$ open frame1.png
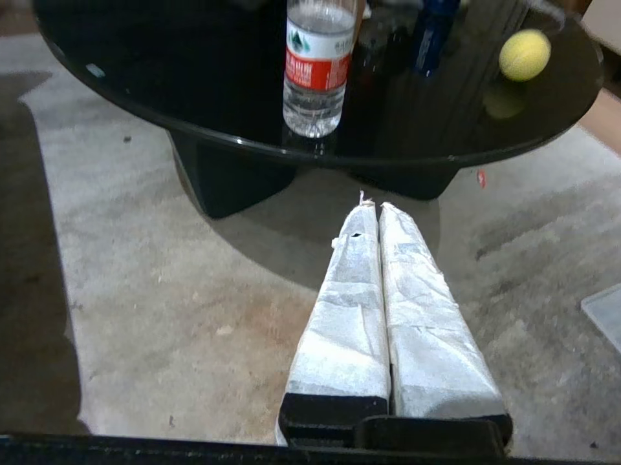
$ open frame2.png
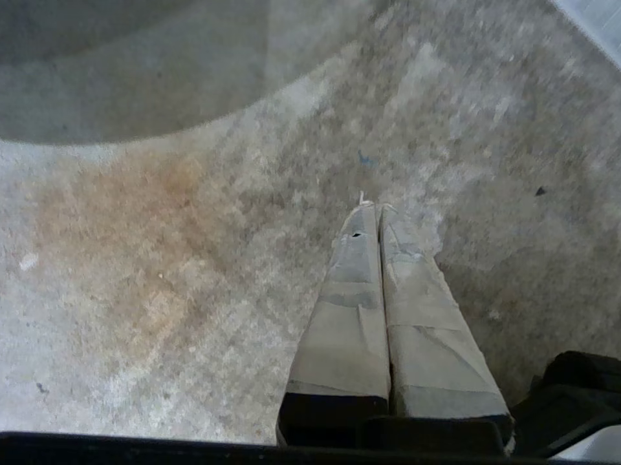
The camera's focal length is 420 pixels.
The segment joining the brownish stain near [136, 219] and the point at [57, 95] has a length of 187 millimetres.
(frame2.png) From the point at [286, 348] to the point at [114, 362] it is 230 millimetres.
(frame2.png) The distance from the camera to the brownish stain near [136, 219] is 560 millimetres.
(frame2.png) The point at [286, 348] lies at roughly 557 millimetres from the camera.
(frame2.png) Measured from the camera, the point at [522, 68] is 531 millimetres away.
